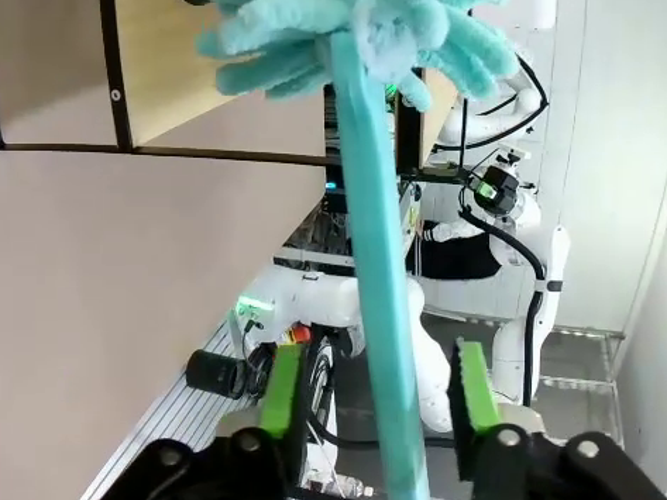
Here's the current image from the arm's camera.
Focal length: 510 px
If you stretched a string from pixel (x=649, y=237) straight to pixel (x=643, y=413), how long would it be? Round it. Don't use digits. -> one hundred thirty-five centimetres
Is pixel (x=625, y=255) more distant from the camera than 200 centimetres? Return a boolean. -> true
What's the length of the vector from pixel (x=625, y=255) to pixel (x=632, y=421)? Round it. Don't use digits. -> one hundred thirty-three centimetres
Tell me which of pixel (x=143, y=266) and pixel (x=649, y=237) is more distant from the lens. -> pixel (x=649, y=237)
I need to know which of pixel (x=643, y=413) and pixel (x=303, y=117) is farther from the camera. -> pixel (x=643, y=413)
